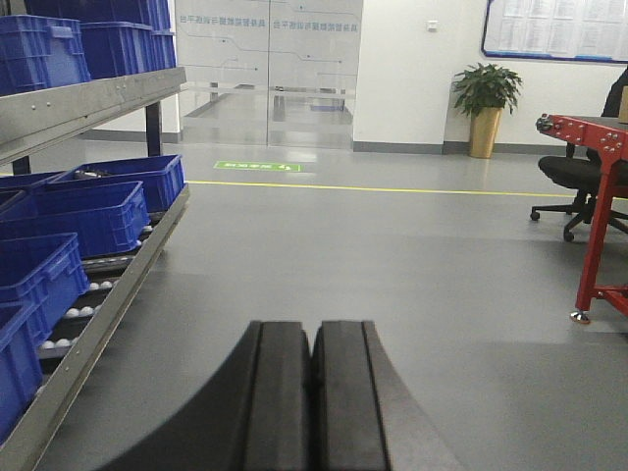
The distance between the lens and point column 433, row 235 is 285 centimeters.
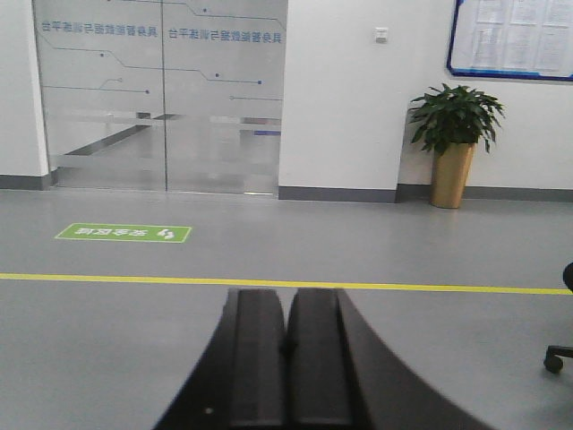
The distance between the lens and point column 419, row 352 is 169 centimeters.
